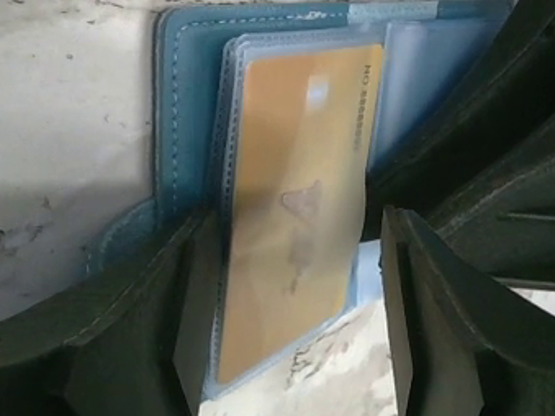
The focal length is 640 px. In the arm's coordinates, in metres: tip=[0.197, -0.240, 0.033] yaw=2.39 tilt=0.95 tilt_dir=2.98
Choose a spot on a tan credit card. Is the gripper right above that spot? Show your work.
Tan credit card: at (306, 126)
Spot straight below the gripper: (257, 204)
Offset right in the image ≈ 0.017 m
Offset up in the image ≈ 0.016 m
Image right, in the arm's axes = (cos(yaw), sin(yaw)) = (cos(2.39), sin(2.39)) = (-0.731, 0.683)
Image up, in the arm's axes = (-sin(yaw), cos(yaw)) = (-0.683, -0.731)
Move = offset right * image right + offset up * image up = 0.017 * (-0.731, 0.683) + 0.016 * (-0.683, -0.731) = (-0.023, 0.000) m
Target = tip + move = (0.197, -0.240) + (-0.023, 0.000) = (0.174, -0.240) m
Distance to move = sqrt((-0.023)^2 + 0.000^2) = 0.023 m
Lined up (within 0.02 m)? 0.023 >= 0.02, so no
